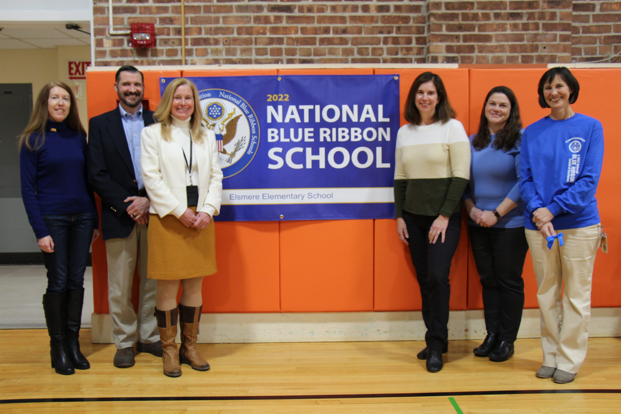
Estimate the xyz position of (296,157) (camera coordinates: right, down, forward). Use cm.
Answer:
(-10, -34, 296)

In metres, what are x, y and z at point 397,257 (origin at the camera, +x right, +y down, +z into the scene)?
(0.61, 0.35, 3.03)

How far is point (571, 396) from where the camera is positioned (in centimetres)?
226

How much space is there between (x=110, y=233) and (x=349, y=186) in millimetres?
1565

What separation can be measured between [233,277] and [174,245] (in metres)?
0.67

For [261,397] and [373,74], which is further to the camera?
[373,74]

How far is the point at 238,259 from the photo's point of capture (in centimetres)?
301

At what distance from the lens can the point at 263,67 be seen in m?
2.99

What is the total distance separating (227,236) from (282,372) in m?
0.98

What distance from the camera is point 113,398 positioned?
2277mm

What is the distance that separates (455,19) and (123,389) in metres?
3.71

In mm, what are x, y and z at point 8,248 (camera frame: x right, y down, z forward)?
(-4196, 573, 6020)

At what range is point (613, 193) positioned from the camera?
301 centimetres

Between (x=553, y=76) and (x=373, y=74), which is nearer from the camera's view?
(x=553, y=76)

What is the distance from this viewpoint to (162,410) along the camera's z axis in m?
2.14

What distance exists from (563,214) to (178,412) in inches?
88.9

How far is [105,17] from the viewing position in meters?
3.71

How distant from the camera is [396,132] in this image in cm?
296

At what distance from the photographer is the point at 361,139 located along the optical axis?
2.97 meters

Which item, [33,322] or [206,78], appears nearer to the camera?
[206,78]

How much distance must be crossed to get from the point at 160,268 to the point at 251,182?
85 cm

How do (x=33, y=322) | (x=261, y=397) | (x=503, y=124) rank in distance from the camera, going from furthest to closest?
(x=33, y=322)
(x=503, y=124)
(x=261, y=397)

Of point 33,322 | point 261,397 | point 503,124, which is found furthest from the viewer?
point 33,322
